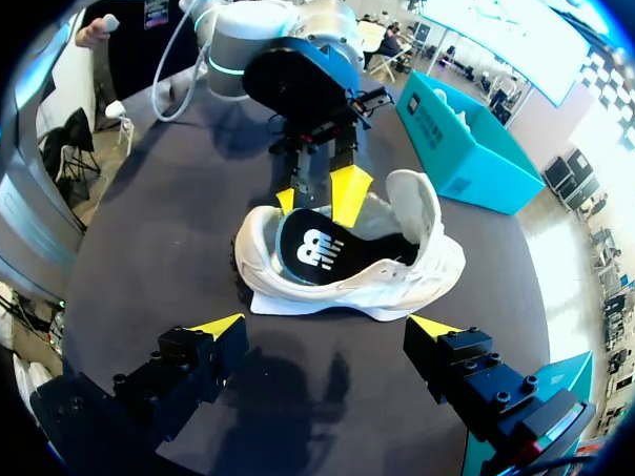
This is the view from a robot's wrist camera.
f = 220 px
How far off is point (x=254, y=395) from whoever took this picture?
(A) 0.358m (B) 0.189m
B

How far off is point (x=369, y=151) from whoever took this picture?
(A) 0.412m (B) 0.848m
A

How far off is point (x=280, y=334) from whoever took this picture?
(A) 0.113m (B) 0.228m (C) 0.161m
B

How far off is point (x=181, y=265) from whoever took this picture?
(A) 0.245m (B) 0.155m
A

